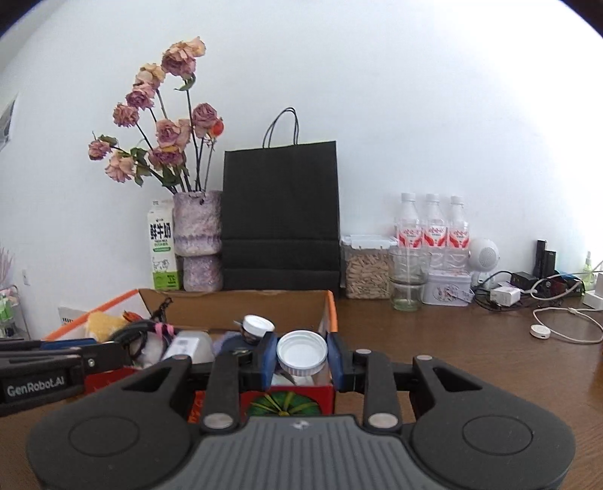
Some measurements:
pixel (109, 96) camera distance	67.9 centimetres
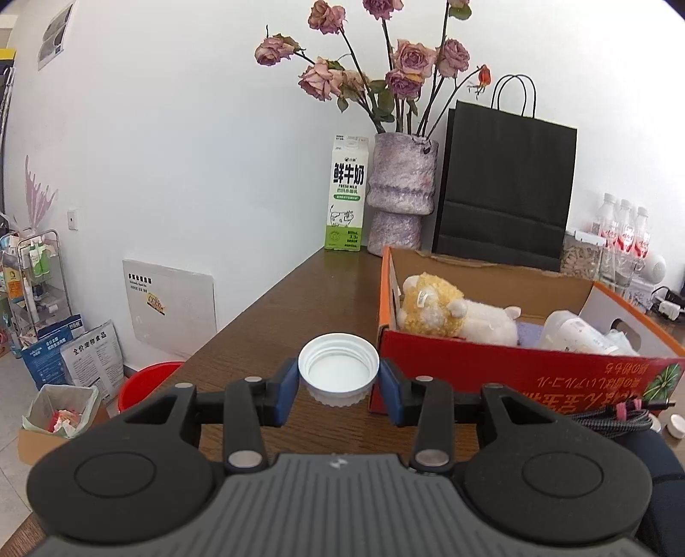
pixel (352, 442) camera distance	19.7 centimetres
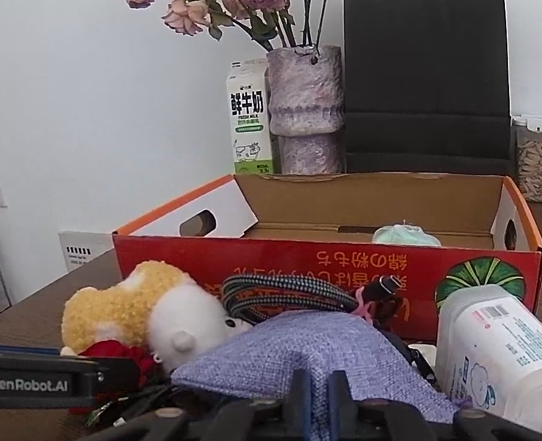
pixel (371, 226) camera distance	52.0 centimetres
